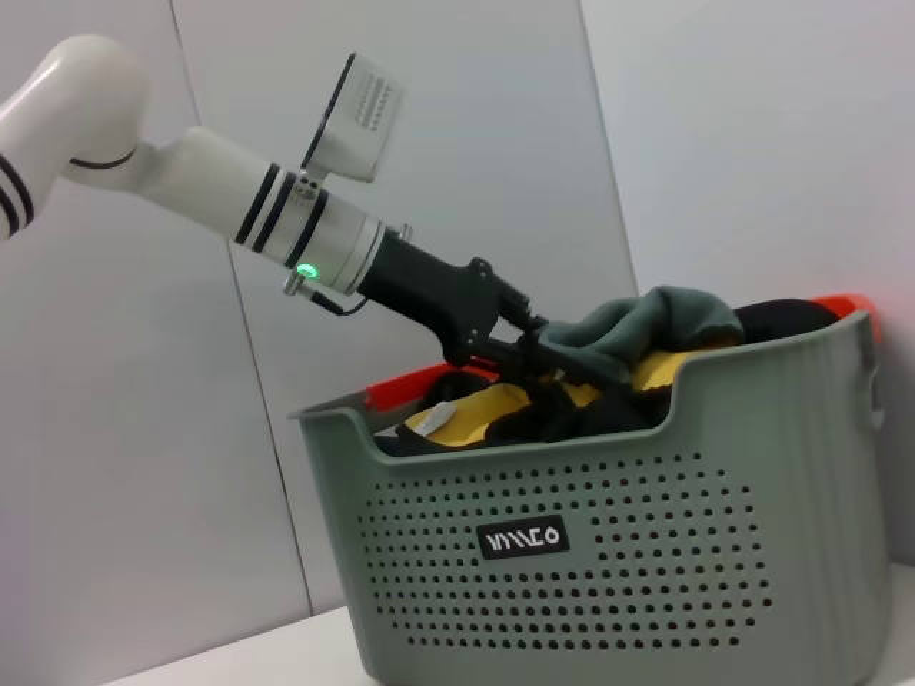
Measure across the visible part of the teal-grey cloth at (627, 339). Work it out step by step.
Real size: about 11.7 cm
Edges: (555, 365), (726, 305)
Size in the image = sqrt((726 - 555)^2 + (365 - 305)^2) = 181 px
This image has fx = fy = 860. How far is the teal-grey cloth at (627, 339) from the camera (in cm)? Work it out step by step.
Distance from the camera = focal length * real size / size in the image = 860 * 11.7 / 181 = 55.6 cm
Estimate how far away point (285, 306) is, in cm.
75.4
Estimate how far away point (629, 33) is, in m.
0.793
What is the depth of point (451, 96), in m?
0.801
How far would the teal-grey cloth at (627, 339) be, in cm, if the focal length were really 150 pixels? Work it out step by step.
Distance from the camera = focal length * real size / size in the image = 150 * 11.7 / 181 = 9.7 cm
